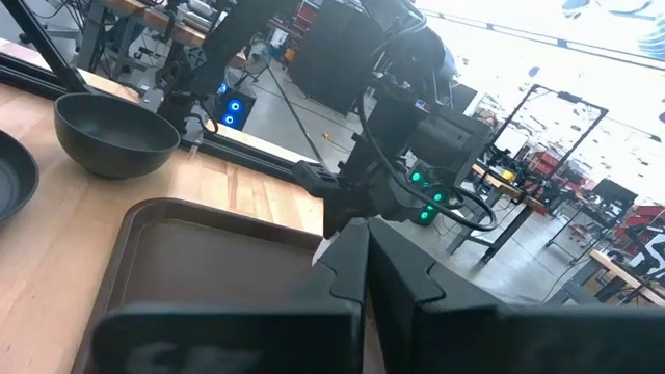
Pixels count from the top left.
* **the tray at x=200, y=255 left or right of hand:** Left.
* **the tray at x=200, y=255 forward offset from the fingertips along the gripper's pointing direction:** 27.5 cm.
